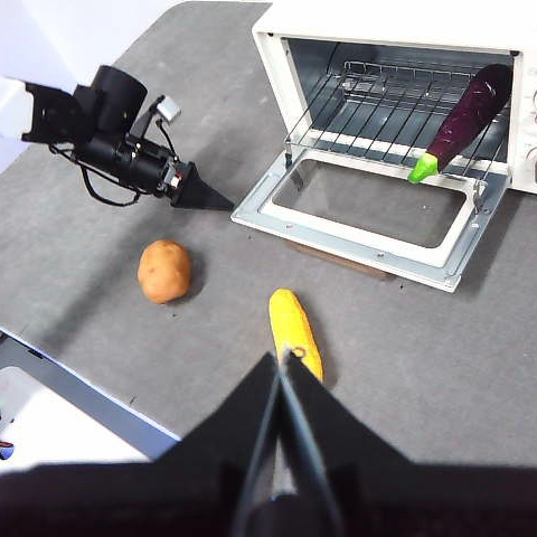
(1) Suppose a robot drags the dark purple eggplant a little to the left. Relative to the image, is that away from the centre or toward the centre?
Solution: toward the centre
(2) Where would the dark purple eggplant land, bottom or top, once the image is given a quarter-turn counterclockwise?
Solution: top
